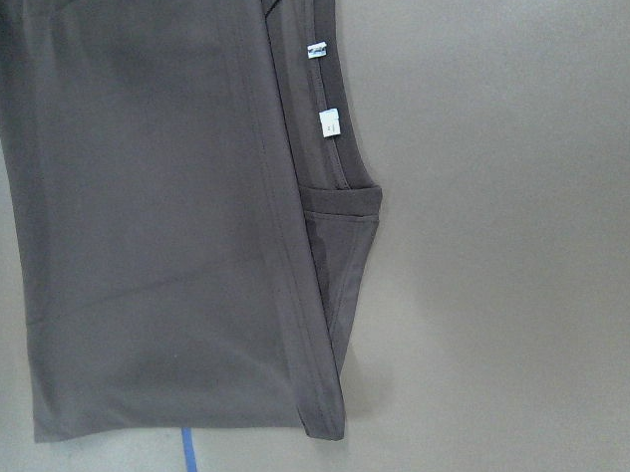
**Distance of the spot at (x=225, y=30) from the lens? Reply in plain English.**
It's 35.8 centimeters away.

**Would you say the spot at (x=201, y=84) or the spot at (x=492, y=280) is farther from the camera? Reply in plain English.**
The spot at (x=201, y=84).

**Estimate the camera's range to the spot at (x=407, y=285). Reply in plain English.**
Roughly 30.7 centimeters from the viewpoint.

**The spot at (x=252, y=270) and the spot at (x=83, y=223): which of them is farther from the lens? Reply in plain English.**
It would be the spot at (x=83, y=223).

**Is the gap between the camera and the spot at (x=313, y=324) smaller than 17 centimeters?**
no

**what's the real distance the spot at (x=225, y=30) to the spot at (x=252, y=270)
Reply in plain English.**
I'd say 18.8 centimeters.

